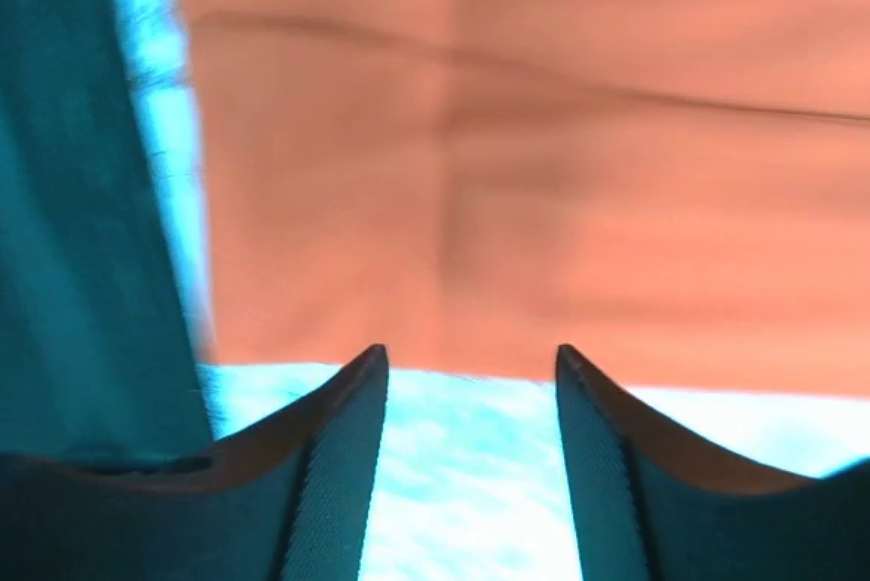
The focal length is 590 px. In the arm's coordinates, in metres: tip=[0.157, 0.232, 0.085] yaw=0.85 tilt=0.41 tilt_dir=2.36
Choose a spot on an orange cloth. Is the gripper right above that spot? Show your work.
Orange cloth: pixel (651, 141)
Going straight down, the gripper lands at: (467, 246)
Gap right in the image: about 0.061 m
Gap up in the image: about 0.038 m
Image right, in the arm's axes = (cos(yaw), sin(yaw)) = (cos(0.85), sin(0.85)) = (0.660, 0.751)
Image up, in the arm's axes = (-sin(yaw), cos(yaw)) = (-0.751, 0.660)
Move = gap right * image right + gap up * image up = 0.061 * (0.660, 0.751) + 0.038 * (-0.751, 0.660) = (0.012, 0.071) m
Target = tip + move = (0.157, 0.232) + (0.012, 0.071) = (0.169, 0.303) m
Distance to move = sqrt(0.012^2 + 0.071^2) = 0.072 m
Lined up (within 0.02 m)? 0.072 >= 0.02, so no
